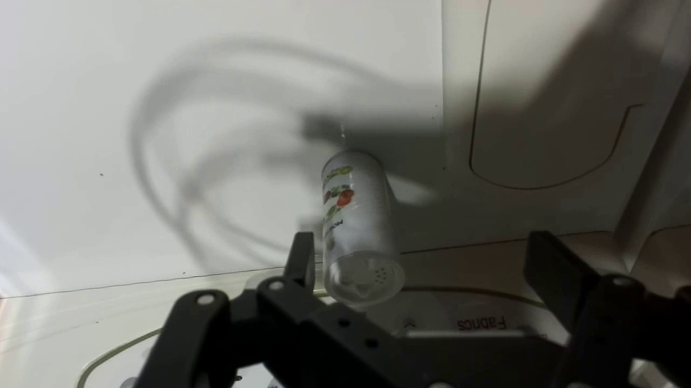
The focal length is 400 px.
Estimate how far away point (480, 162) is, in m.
0.25
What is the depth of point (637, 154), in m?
0.26
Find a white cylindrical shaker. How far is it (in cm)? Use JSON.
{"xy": [357, 215], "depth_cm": 20.5}
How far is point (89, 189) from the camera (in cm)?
25.9
